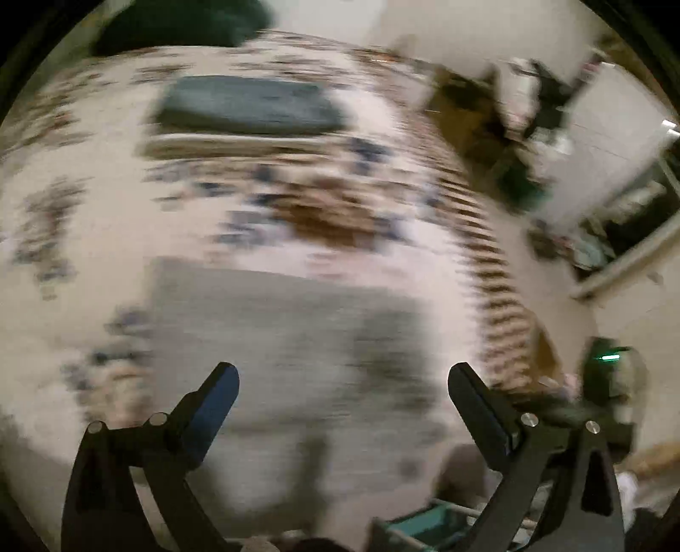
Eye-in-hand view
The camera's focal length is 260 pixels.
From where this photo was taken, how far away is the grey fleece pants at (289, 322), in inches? 13.9 in
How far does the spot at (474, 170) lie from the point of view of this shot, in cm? 197.6 cm
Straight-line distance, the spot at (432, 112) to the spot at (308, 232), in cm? 190.7 cm
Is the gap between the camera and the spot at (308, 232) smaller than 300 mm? no
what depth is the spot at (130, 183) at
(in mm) 346 mm
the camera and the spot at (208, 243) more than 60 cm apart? no
